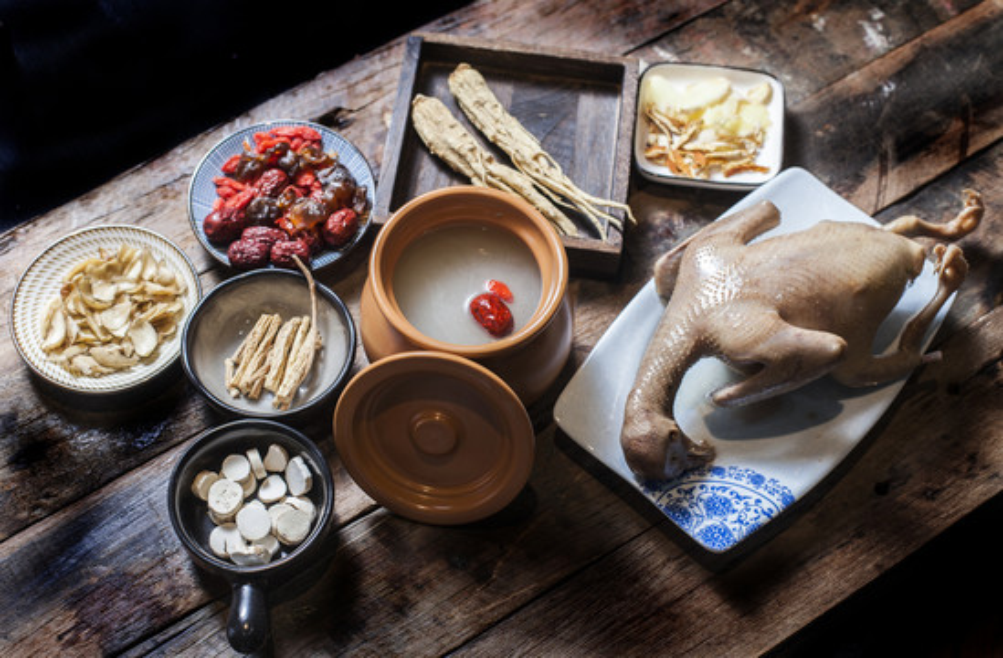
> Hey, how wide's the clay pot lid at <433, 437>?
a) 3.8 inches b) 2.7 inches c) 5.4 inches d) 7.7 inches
c)
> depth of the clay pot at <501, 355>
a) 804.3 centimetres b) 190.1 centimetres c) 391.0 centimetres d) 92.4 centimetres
d)
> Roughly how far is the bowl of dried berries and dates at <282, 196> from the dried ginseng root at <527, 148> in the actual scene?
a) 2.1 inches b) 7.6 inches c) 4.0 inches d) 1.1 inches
b)
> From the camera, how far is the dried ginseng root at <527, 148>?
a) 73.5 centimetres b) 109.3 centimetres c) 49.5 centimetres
b)
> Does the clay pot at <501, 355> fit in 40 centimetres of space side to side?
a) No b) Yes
b)
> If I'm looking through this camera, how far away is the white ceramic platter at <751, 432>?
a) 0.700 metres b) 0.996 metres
b)
